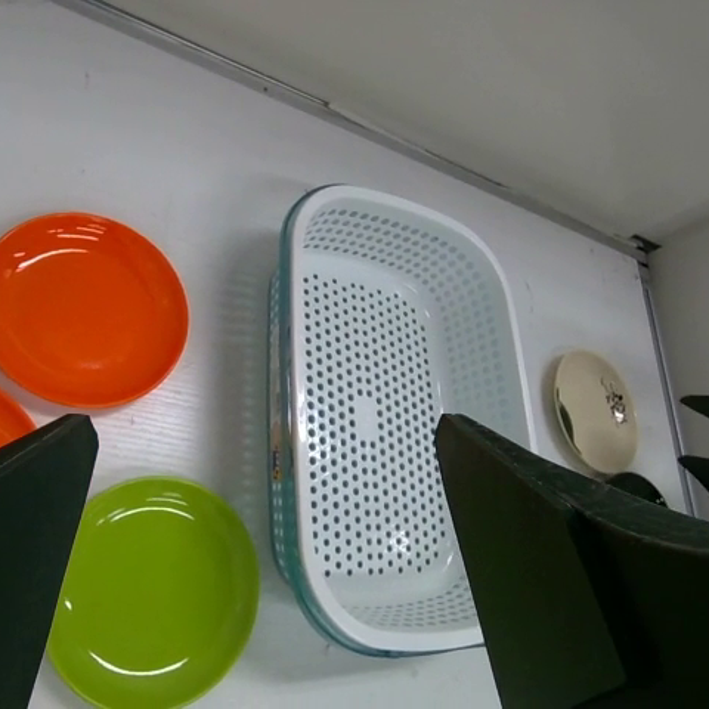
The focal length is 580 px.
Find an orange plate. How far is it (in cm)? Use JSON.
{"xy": [80, 303], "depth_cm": 42.5}
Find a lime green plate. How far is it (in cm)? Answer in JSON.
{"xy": [158, 598], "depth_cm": 39.3}
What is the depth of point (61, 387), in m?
0.399
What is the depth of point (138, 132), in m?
0.499
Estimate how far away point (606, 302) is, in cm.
79.1
